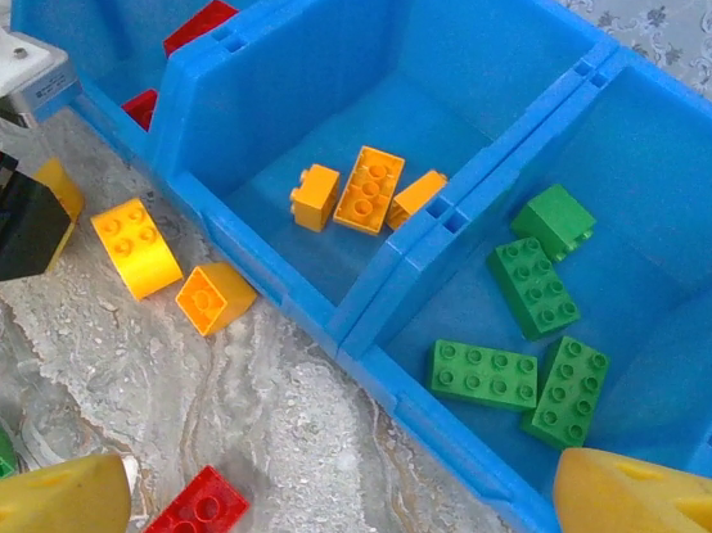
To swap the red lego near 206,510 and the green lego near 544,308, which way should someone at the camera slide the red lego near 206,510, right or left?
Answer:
right
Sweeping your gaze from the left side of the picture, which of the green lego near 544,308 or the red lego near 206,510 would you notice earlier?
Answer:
the red lego
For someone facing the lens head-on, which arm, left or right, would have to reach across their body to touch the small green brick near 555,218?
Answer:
right
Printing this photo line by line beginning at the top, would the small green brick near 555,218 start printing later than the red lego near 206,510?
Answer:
no
